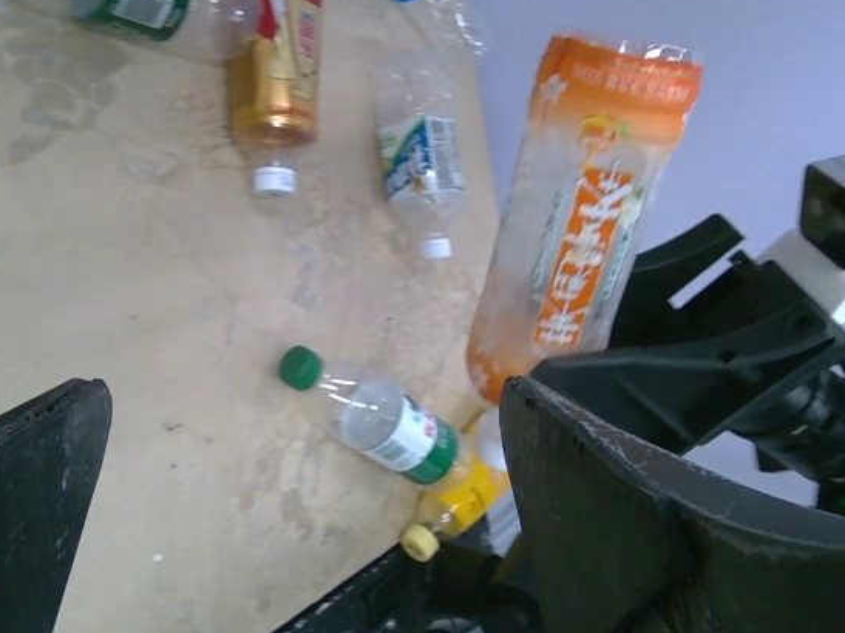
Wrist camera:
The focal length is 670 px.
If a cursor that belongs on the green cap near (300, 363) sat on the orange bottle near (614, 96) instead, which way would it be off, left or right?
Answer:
right
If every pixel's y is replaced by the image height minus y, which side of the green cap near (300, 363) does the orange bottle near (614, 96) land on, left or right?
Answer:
right
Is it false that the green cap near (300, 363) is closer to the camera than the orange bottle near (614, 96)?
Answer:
yes
